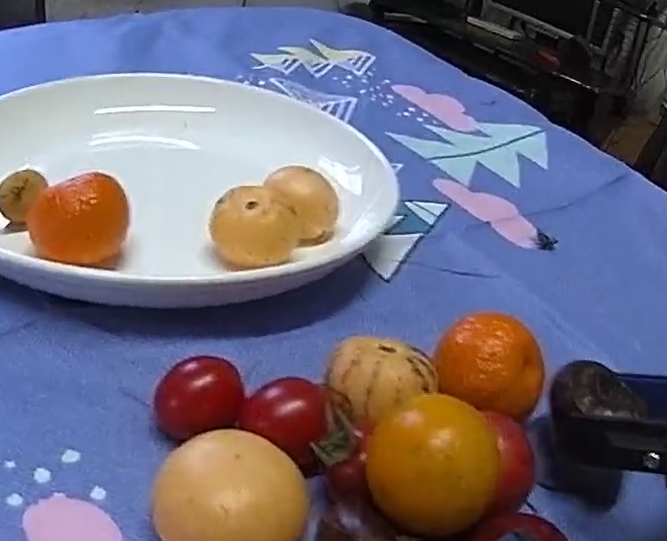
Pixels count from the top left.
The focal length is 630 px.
* **the spot at pixel [550, 92] depth (from camera):** 134.2 cm
* **camera depth of the spot at pixel [343, 302]:** 29.1 cm
* **relative depth the spot at pixel [314, 65] wrt the spot at pixel [488, 147]:** 7.6 cm
